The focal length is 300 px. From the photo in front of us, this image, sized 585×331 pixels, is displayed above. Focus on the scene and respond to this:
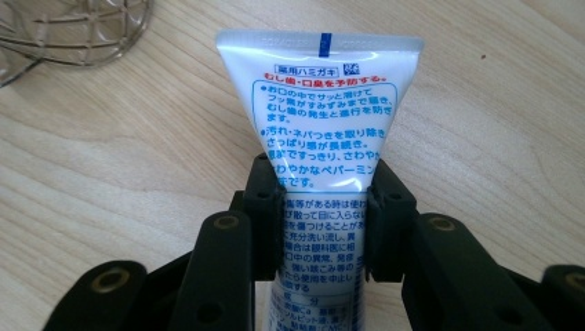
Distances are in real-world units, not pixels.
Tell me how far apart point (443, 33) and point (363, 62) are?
80mm

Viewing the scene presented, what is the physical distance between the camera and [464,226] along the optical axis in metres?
0.071

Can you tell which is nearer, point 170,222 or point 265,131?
point 265,131

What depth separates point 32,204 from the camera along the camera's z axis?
5.48 inches

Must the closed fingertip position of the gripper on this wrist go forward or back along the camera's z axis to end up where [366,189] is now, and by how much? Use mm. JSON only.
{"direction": "back", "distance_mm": 29}

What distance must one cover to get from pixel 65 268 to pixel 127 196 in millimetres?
44

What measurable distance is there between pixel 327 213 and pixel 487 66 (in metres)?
0.111

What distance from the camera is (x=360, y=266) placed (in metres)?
0.086

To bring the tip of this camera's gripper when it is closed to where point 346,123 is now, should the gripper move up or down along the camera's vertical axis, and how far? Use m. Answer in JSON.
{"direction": "up", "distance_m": 0.018}

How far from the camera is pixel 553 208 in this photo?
13.2cm

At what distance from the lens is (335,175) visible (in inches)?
3.25

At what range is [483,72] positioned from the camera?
0.444 feet

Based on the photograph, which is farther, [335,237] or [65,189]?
[65,189]

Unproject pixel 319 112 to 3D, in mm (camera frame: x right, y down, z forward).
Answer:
(8, -15, 83)

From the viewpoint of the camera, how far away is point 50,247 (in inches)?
5.44

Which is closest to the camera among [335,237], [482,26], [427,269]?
[427,269]

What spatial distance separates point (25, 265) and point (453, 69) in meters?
0.217

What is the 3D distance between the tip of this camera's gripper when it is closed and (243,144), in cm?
4.3

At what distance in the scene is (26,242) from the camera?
0.139 metres

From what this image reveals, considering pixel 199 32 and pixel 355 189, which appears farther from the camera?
pixel 199 32

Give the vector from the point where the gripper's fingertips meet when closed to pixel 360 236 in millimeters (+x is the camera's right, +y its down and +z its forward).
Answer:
(11, 14, -28)

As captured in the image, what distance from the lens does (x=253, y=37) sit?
0.279 ft

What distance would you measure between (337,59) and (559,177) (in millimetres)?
123

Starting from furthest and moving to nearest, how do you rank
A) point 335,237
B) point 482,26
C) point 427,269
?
point 482,26, point 335,237, point 427,269

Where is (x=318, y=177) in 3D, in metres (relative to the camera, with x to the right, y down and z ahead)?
(0.007, 0.003, 0.083)

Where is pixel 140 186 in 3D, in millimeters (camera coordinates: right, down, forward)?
(-70, 10, 138)

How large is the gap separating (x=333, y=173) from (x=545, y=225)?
0.116 meters
